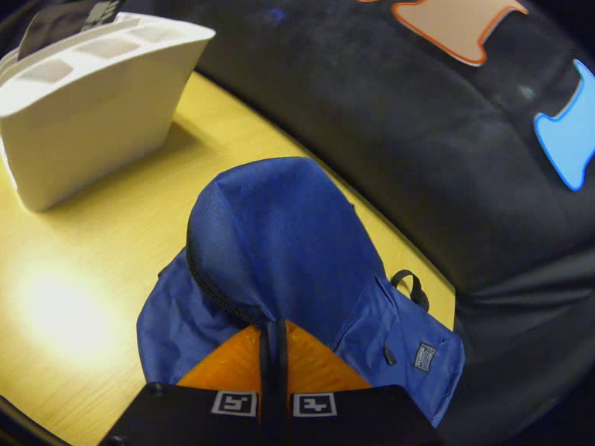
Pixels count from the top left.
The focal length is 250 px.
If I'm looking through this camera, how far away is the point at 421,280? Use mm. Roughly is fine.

411

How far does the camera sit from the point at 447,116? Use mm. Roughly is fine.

282

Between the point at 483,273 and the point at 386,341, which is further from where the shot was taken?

point at 483,273

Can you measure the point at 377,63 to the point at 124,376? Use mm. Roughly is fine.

526

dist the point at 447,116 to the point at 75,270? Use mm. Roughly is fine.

514

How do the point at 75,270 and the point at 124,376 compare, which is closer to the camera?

point at 124,376

